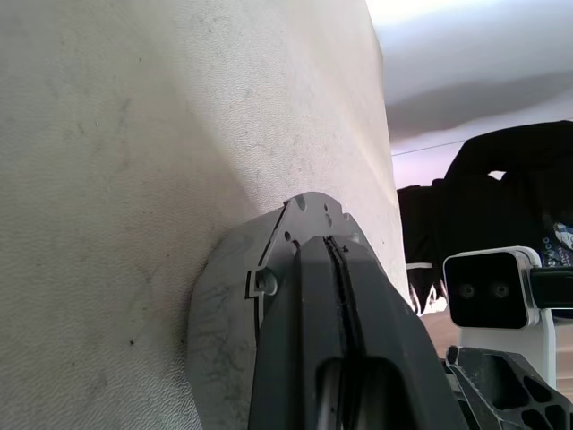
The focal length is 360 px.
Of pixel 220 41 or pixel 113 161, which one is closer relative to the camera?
pixel 113 161

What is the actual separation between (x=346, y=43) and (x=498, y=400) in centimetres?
35.9

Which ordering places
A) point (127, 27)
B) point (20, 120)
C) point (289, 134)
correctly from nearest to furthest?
1. point (20, 120)
2. point (127, 27)
3. point (289, 134)

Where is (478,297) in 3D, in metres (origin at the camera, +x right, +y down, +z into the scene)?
(0.096, 0.041, 0.177)

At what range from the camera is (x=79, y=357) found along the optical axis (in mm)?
66

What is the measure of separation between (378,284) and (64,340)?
0.060m

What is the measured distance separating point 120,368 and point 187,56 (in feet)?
0.306

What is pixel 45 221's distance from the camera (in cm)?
6.4

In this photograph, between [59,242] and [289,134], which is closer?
[59,242]

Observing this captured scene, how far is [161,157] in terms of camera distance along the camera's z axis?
0.312ft

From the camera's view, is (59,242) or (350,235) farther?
(350,235)

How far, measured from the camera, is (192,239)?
0.101 meters

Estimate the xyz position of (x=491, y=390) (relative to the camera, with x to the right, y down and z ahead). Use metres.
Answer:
(0.070, 0.060, 0.120)

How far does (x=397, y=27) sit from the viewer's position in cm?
60.9

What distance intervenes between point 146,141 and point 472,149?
829 millimetres

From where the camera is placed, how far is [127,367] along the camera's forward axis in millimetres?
74

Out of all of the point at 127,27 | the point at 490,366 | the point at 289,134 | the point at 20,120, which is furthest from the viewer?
the point at 289,134

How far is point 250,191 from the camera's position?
0.446 ft

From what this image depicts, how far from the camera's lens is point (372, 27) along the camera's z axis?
61.1 cm

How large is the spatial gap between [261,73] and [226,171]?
0.066 meters

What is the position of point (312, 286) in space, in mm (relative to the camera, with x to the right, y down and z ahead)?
(5, 14, 70)

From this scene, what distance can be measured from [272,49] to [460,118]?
835 mm

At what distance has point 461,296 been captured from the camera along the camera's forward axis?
0.183 metres
